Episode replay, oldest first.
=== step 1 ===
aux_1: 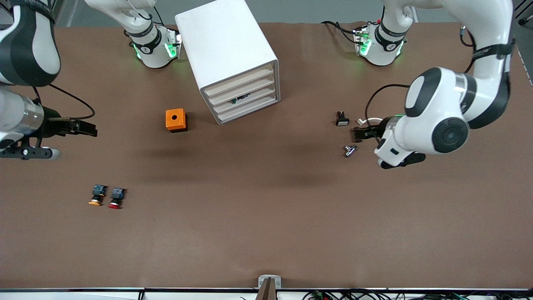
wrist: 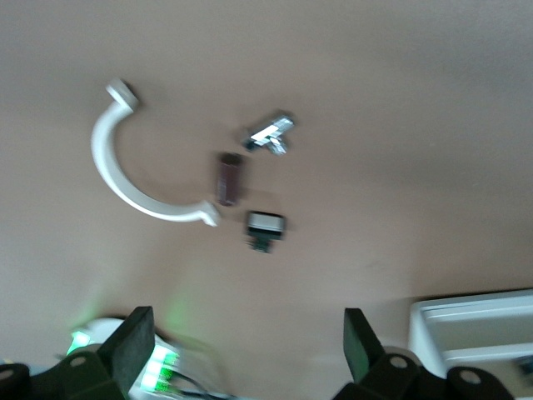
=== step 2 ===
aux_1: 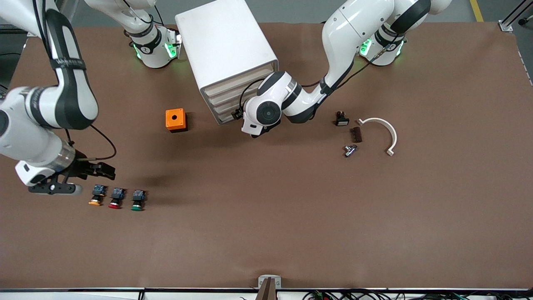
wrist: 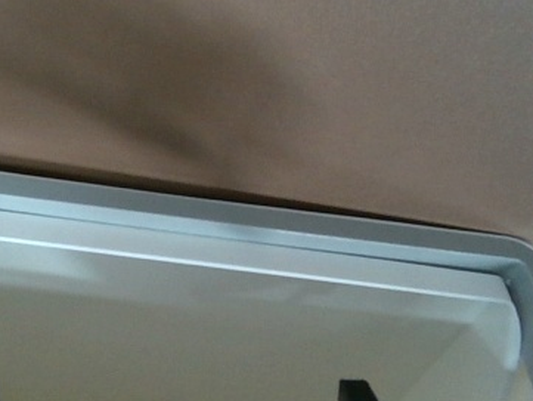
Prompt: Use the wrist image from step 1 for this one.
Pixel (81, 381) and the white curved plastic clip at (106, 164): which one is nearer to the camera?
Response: pixel (81, 381)

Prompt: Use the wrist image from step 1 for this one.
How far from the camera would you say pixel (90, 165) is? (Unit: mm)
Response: 410

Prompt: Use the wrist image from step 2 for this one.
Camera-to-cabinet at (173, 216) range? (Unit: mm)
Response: 195

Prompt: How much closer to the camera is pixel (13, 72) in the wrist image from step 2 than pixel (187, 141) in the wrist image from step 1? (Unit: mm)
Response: 210

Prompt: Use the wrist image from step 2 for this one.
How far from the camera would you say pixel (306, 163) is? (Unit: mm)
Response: 201

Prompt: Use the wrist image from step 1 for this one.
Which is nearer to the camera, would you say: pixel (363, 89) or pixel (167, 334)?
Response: pixel (363, 89)

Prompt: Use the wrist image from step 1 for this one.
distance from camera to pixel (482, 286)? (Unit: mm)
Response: 502

